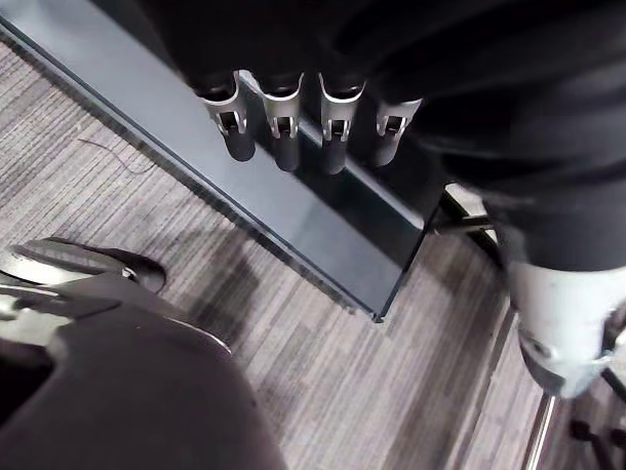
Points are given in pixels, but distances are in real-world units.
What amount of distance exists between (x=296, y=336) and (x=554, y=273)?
59.0 centimetres

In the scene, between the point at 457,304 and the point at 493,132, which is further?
the point at 457,304

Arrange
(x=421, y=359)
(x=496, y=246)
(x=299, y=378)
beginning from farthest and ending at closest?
(x=496, y=246) → (x=421, y=359) → (x=299, y=378)

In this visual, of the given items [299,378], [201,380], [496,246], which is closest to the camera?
[201,380]

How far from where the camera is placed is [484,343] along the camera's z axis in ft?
2.787

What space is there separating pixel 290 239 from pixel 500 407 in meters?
0.803

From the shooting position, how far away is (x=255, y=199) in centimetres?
48.7

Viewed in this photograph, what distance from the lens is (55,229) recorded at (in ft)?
1.680

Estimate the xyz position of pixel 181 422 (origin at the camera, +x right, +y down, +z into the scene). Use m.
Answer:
(-0.057, 0.081, 0.137)

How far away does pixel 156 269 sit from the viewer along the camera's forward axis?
55.3 centimetres

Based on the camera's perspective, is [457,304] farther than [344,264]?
Yes

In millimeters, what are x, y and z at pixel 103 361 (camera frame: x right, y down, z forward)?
(-97, 59, 148)

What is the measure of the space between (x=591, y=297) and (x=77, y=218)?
638 mm

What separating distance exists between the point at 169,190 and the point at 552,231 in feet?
1.968

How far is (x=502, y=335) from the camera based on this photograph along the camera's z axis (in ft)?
2.896

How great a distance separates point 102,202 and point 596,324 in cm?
63.1

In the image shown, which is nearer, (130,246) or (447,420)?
(130,246)

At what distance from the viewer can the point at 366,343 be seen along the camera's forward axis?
0.698m

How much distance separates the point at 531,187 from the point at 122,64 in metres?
0.538

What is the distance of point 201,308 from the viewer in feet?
1.893

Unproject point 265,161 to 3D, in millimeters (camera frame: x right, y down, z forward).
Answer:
(-75, -116, 502)

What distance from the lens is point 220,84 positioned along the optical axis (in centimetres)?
10.1

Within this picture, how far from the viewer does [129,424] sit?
0.404 feet
